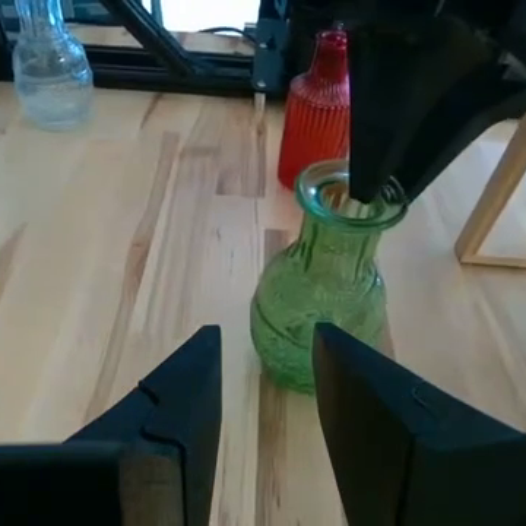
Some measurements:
Figure out whether the red bottle lies left or right of the hand. Answer: Right
In gripper-forward terms, how far away is the red bottle from the tips? Answer: 30.7 centimeters
State the up/down offset of the red bottle from the gripper's pointing line in the gripper's frame. Answer: 1.1 centimeters up
